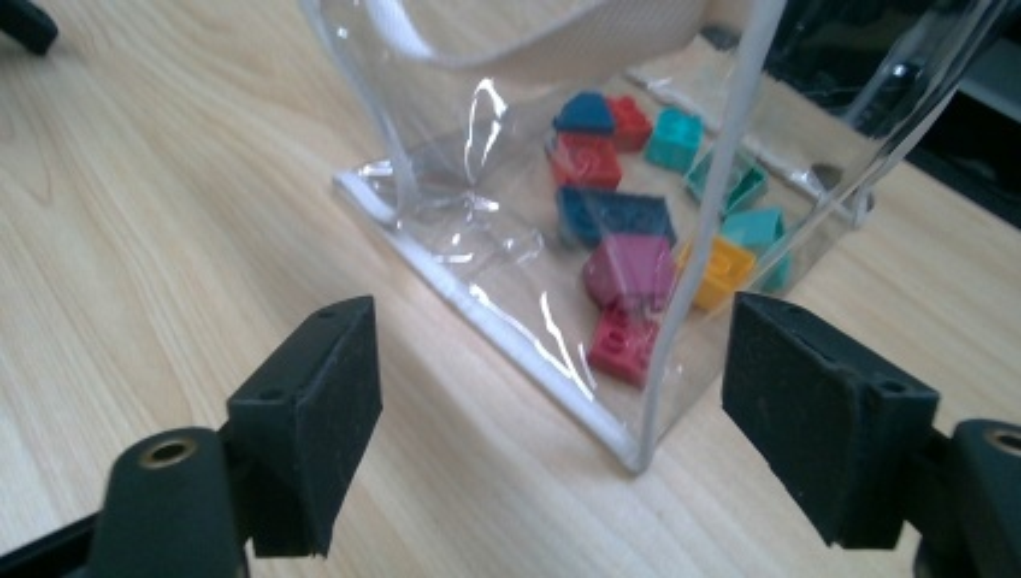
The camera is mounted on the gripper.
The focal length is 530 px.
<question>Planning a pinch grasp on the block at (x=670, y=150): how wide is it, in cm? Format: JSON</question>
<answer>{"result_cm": 2.7}</answer>
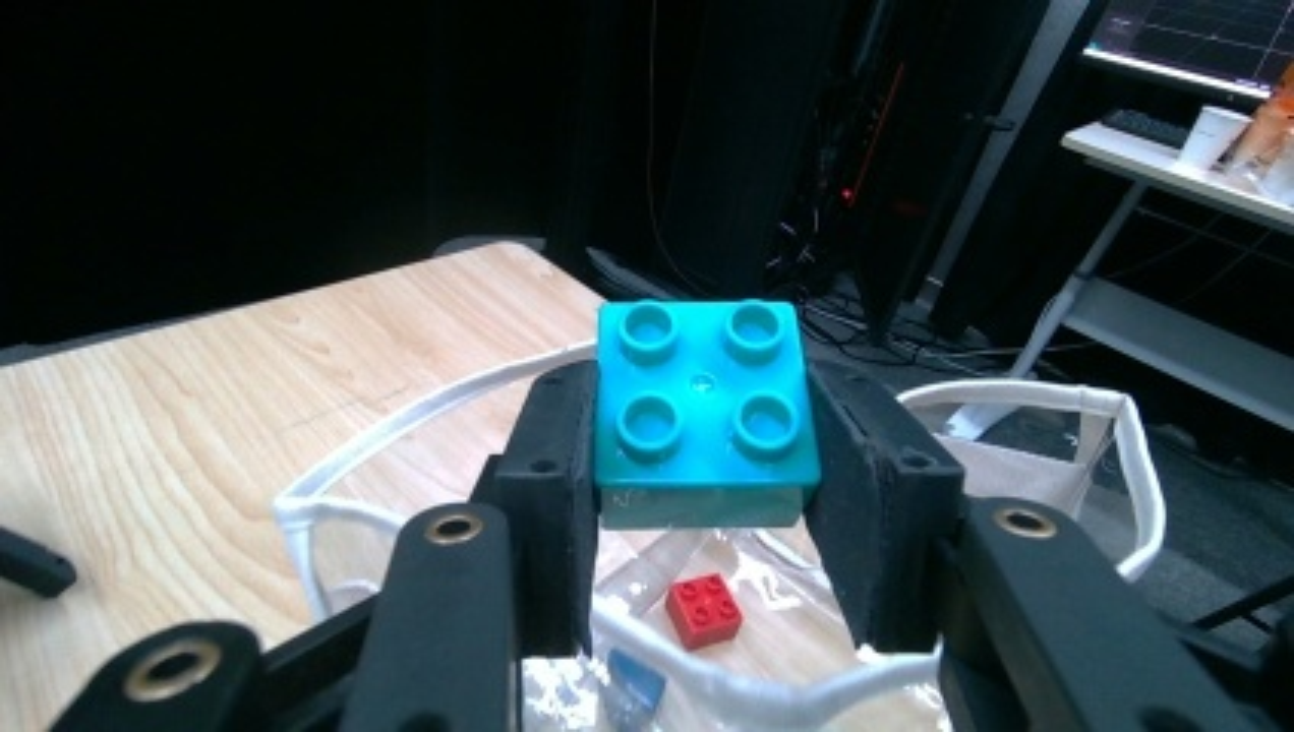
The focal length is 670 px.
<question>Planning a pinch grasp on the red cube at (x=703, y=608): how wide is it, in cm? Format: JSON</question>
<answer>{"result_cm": 3.5}</answer>
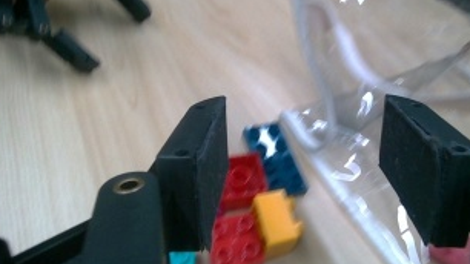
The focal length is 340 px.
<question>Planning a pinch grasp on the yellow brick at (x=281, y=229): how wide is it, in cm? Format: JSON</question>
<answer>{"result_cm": 2.0}</answer>
